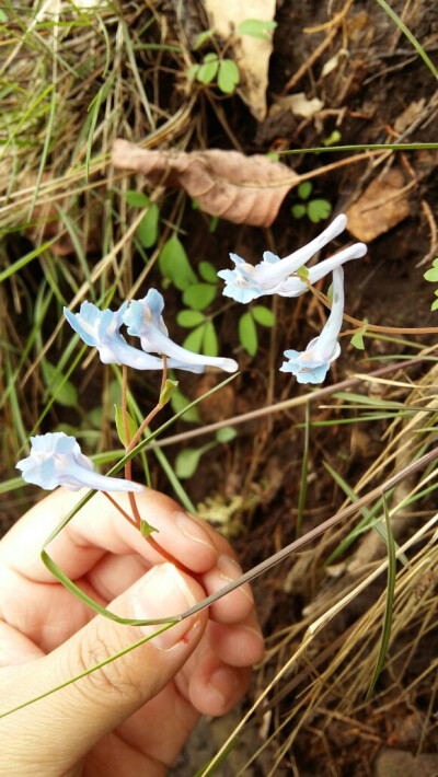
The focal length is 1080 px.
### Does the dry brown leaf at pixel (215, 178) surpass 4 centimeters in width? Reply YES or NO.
NO

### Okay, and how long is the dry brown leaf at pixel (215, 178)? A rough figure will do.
5 centimeters

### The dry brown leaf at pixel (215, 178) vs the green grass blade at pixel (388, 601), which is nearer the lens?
the green grass blade

